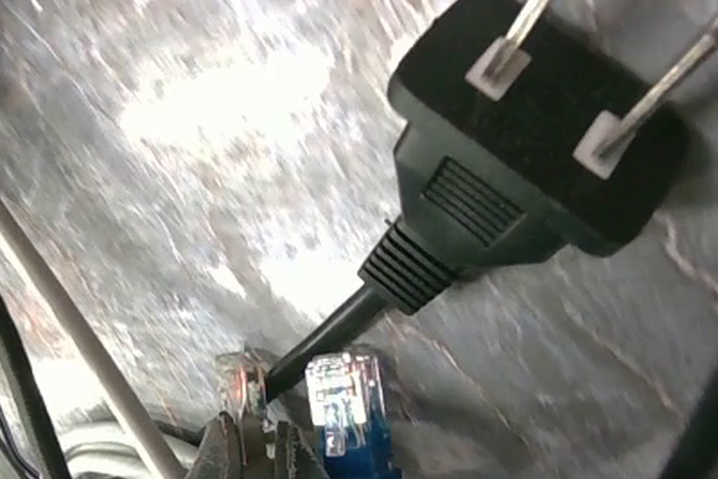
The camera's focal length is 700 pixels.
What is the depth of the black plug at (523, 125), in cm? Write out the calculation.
Real span ≈ 2.9 cm
Edges: (412, 48), (651, 214)
Span in pixels = √((651 - 412)² + (214 - 48)²) = 291 px
Distance from the camera = focal length · real span / span in pixels = 700 · 2.9 / 291 = 7.0 cm
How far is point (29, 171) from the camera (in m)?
0.166
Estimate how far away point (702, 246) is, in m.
0.079
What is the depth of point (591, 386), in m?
0.100
